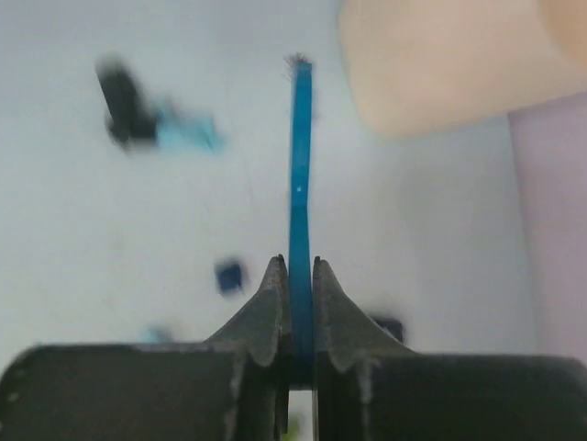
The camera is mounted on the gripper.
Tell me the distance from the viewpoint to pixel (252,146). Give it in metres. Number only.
0.437
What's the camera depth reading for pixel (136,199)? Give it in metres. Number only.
0.401
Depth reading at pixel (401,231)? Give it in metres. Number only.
0.495
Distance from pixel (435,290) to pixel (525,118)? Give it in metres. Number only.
0.271
